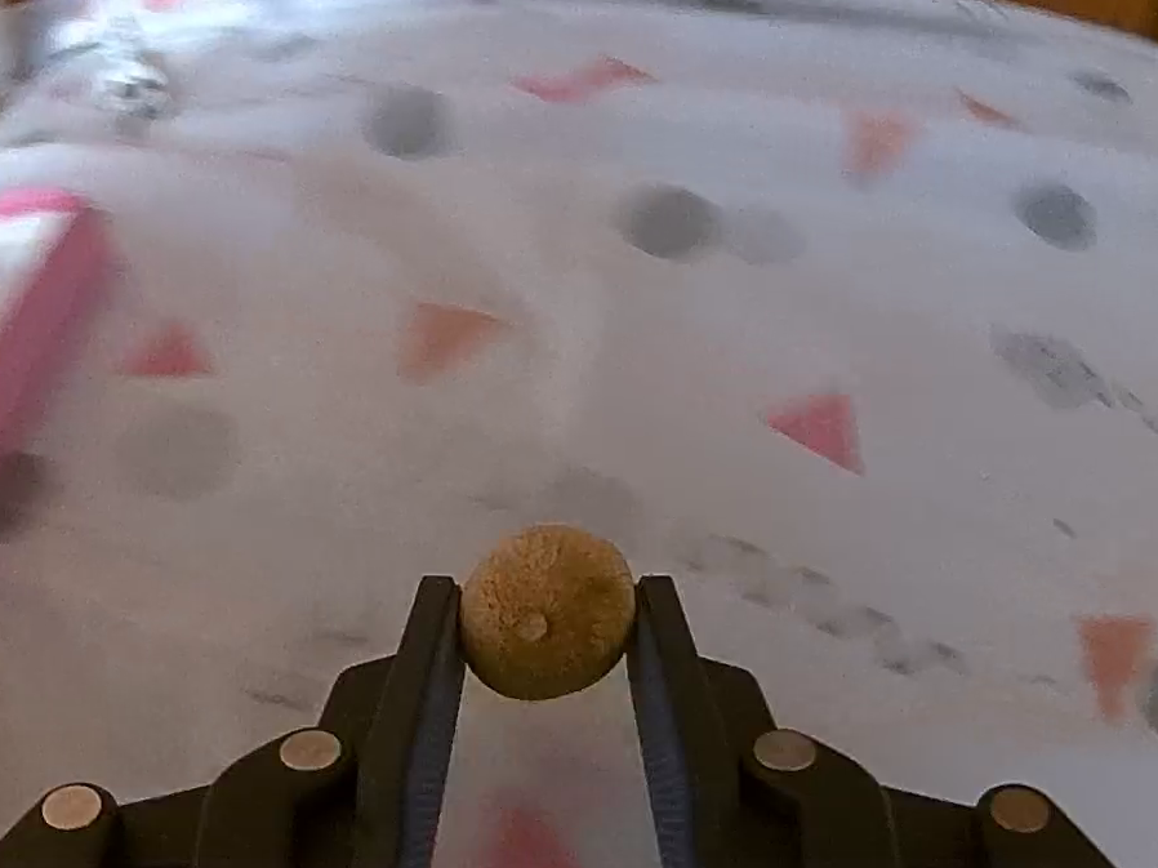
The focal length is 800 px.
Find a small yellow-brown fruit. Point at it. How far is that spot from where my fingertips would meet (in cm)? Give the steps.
Where the fingertips would meet: pixel (550, 605), depth ≈ 12.9 cm
Small yellow-brown fruit: pixel (549, 595), depth ≈ 10.7 cm
Forward = object depth − fingertip depth = 10.7 − 12.9 = -2.2 cm
Right of the fingertips ≈ 0.0 cm
Down from the fingertips ≈ -0.8 cm
Straight-line distance = √(forward² + right² + down²) = √((-2.2)² + 0.0² + (-0.8)²) = 2.3 cm
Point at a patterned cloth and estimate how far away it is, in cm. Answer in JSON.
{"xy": [1015, 409], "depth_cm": 18.9}
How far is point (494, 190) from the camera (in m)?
0.255
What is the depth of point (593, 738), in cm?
14.2
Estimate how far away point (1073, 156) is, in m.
0.223
